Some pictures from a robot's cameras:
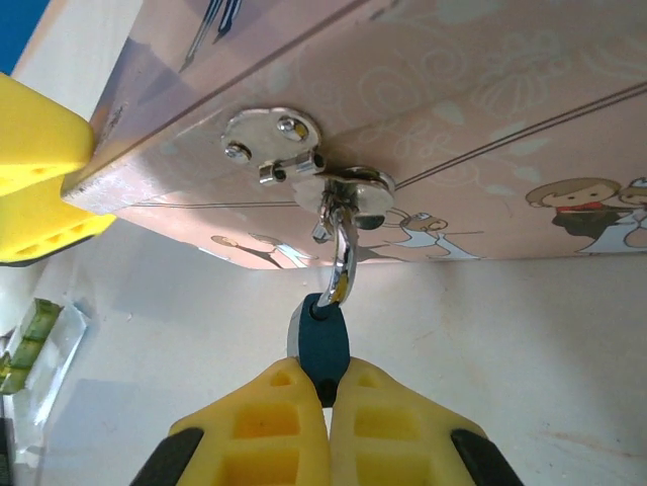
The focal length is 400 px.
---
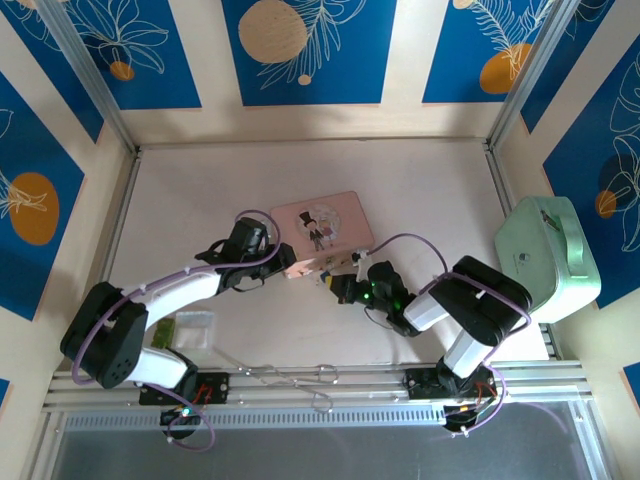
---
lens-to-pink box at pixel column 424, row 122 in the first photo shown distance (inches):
2.5
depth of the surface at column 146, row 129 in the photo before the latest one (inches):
3.5
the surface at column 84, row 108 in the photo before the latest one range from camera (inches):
23.7
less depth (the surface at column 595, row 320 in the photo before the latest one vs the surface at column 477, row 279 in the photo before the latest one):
surface at column 595, row 320 in the photo before the latest one
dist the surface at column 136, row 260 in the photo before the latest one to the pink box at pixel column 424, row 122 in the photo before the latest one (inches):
11.7
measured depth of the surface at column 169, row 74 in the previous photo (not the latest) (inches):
3.8
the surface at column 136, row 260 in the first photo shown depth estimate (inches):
12.3
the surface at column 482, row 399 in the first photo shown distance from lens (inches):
4.0
